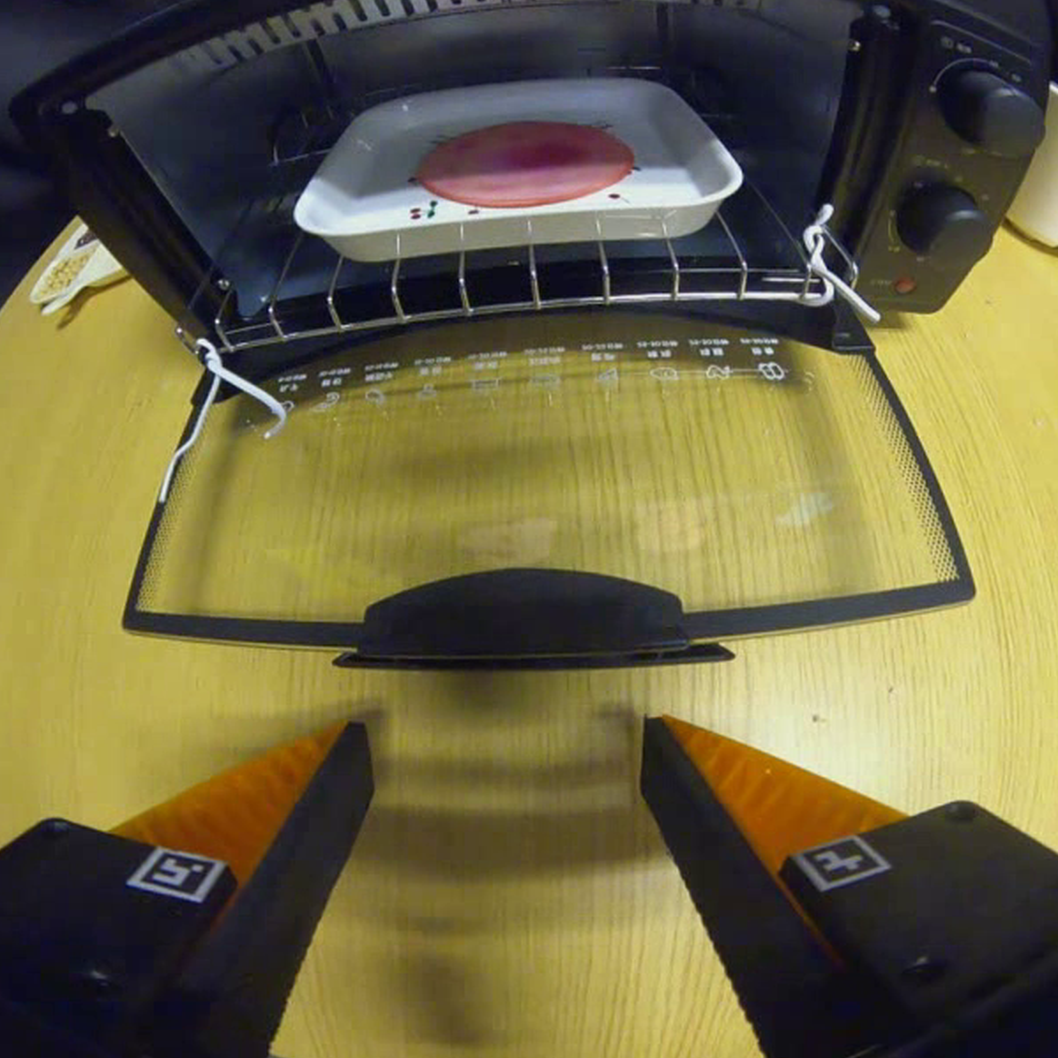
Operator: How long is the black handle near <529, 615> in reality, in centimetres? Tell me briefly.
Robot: Tip to tip, the black handle near <529, 615> measures about 9.3 cm.
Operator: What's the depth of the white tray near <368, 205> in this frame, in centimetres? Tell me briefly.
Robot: The white tray near <368, 205> appears at a camera distance of 18.5 cm.
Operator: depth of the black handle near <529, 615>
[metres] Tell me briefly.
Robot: In this image, the depth of the black handle near <529, 615> is roughly 0.158 m.
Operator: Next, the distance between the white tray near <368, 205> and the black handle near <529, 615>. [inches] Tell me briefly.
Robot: The white tray near <368, 205> and the black handle near <529, 615> are 6.9 in apart.
